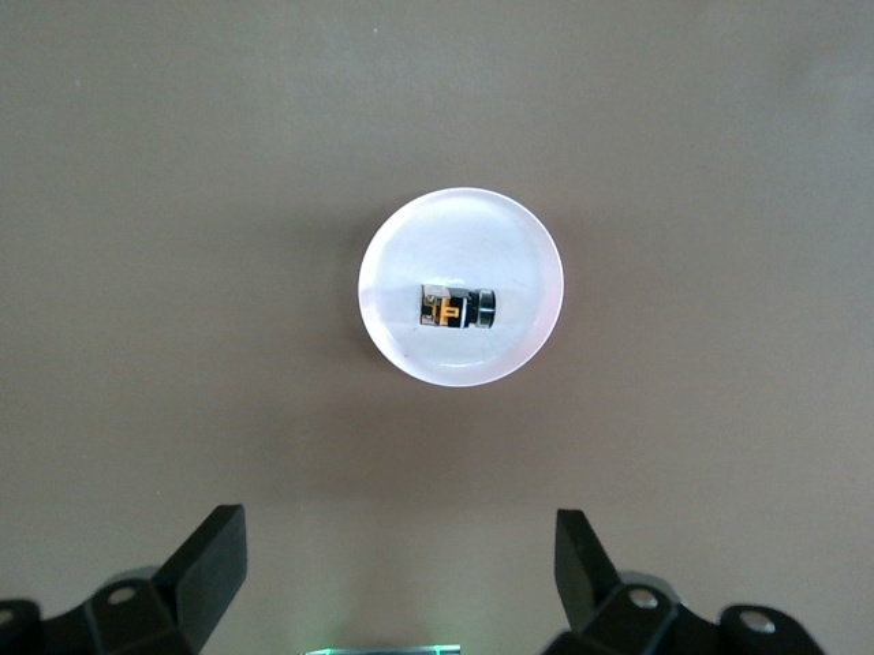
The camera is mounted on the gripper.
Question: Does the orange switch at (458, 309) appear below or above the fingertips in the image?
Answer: In the image, the orange switch at (458, 309) is above the fingertips.

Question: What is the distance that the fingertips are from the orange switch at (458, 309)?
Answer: Straight-line range from the fingertips to the orange switch at (458, 309): 0.310 meters.

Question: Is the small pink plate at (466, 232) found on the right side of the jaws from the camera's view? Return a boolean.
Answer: True

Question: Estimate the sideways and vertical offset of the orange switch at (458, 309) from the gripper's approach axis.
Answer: Aligning the claw with the orange switch at (458, 309) in gripper coordinates takes 0.029 meters right and 0.043 meters up.

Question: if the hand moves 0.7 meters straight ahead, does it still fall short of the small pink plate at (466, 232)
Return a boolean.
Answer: False

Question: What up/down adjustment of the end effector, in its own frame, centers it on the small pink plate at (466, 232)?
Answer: In the tool frame, the vertical correction needed to align with the small pink plate at (466, 232) is 0.110 meters up.

